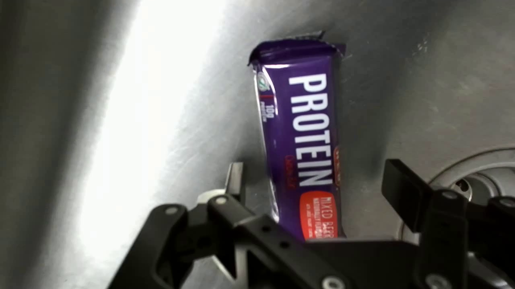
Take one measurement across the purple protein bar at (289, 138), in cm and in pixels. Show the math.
Physical span ≈ 3.7 cm
Edge pixels: (263, 138), (337, 138)
Apparent span = 337 - 263 = 74 px
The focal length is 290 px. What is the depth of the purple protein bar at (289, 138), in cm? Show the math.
Distance from the camera = focal length · physical span / apparent span = 290 · 3.7 / 74 = 14.5 cm
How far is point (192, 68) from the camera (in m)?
0.152
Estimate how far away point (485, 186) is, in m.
0.180
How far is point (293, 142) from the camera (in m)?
0.146
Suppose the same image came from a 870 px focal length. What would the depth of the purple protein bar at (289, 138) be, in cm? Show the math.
Distance from the camera = focal length · physical span / apparent span = 870 · 3.7 / 74 = 43.5 cm
